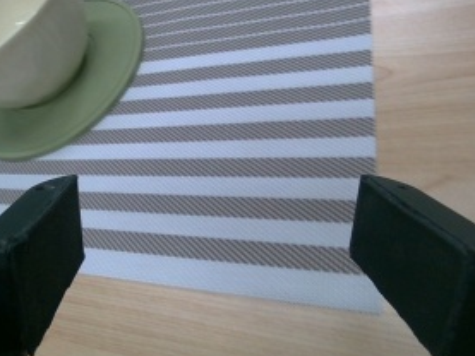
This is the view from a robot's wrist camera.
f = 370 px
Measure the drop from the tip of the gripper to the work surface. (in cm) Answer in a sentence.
To bring its tips level with the work surface, the hand must descend 7.3 centimetres.
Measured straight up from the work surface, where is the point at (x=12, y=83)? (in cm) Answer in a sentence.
Relative to the work surface, the height of the point at (x=12, y=83) is 4.5 centimetres.
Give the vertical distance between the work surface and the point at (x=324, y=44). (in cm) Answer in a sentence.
Relative to the work surface, the height of the point at (x=324, y=44) is 0.0 centimetres.
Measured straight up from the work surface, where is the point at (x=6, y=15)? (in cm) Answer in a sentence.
Measured up from the work surface, the point at (x=6, y=15) is at 3.4 centimetres.
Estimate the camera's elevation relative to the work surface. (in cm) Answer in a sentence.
The camera is 17.1 centimetres above the work surface.
